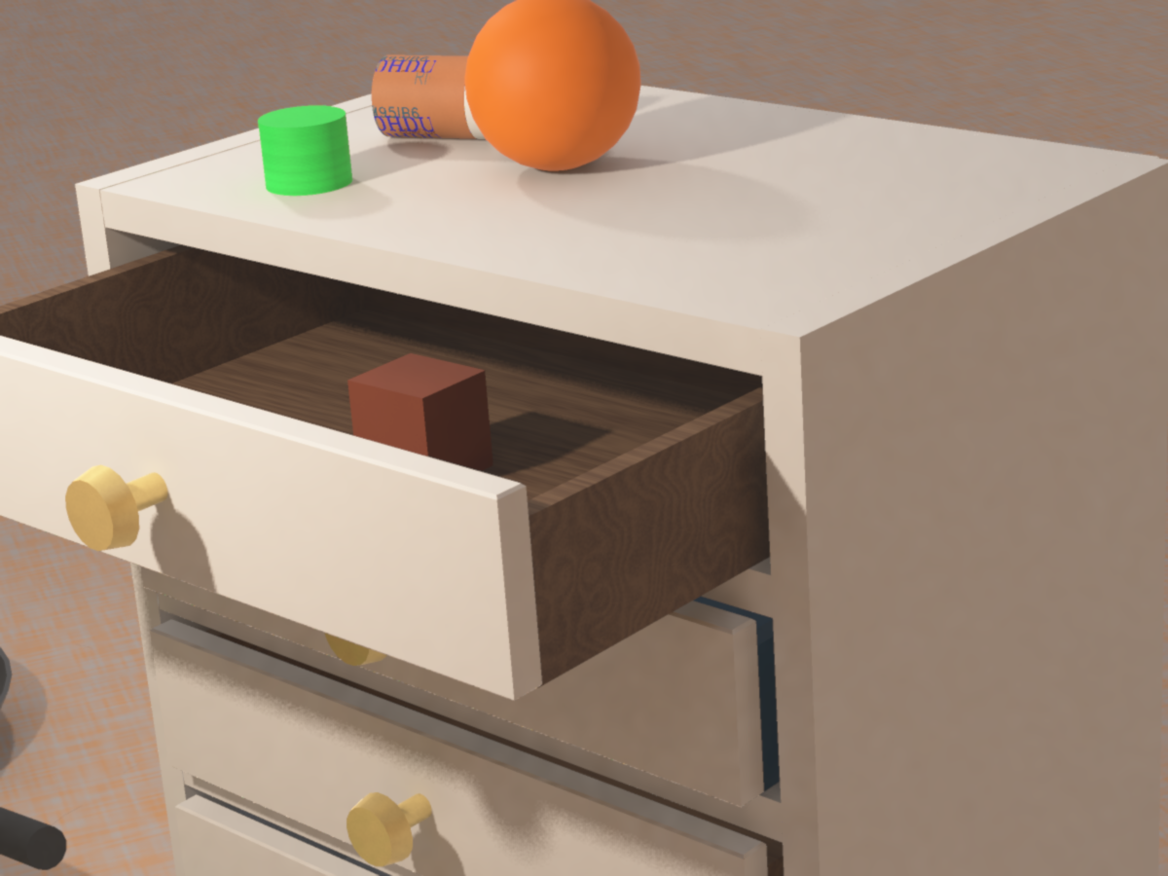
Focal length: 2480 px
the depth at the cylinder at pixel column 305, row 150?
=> About 93.3 cm
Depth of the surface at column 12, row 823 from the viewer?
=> About 123.4 cm
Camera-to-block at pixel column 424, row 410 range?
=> About 85.2 cm
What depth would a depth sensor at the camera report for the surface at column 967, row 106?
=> About 271.7 cm
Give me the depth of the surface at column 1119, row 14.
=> About 309.5 cm
